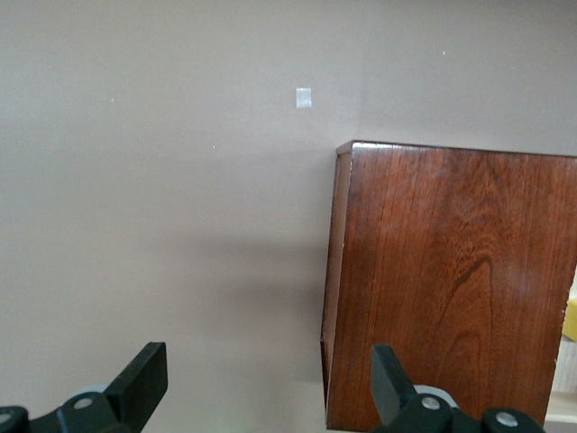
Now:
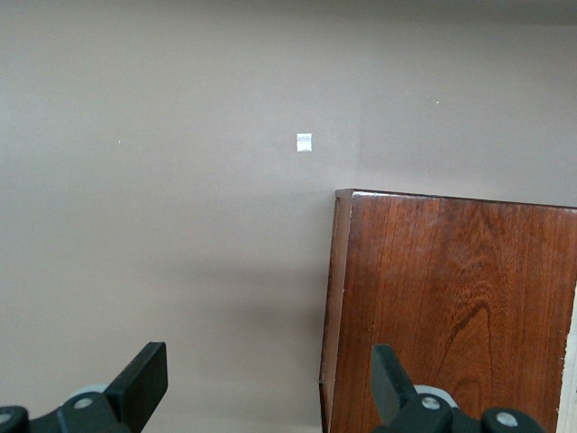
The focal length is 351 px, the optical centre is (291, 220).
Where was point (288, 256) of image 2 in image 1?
[289, 216]
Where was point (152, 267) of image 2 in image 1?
[152, 229]
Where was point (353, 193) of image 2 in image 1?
[354, 144]
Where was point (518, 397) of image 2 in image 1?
[517, 349]
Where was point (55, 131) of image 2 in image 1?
[45, 89]
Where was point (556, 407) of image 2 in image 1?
[554, 358]
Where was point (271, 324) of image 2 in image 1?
[273, 284]
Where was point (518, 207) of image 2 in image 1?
[526, 158]
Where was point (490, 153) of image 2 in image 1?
[498, 107]
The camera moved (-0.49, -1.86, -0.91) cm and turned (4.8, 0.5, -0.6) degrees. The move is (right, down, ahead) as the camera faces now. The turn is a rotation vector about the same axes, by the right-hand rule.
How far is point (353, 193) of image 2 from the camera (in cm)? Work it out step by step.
Same point in image 1: (354, 144)
Lens distortion: small
Without the rotation = (354, 144) rotated by (-4.8, -0.5, 0.6) degrees = (351, 175)
Shift in y = 175 - 193 = -18 px
Pixels from centre = 175 - 220 = -45 px
Depth = (focal length * move down - pixels from centre * move ahead) / shift = (351 * (-1.86) - (-45) * (-0.91)) / (-18) = (-652.86 - 40.95) / (-18) = -693.81 / (-18) = 38.5 cm
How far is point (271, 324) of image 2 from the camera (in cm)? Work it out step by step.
Same point in image 1: (273, 284)
Lens distortion: small
Without the rotation = (273, 284) rotated by (-4.8, -0.5, 0.6) degrees = (269, 315)
Shift in y = 315 - 324 = -9 px, too small to triangulate
Estimated depth: about 60.6 cm
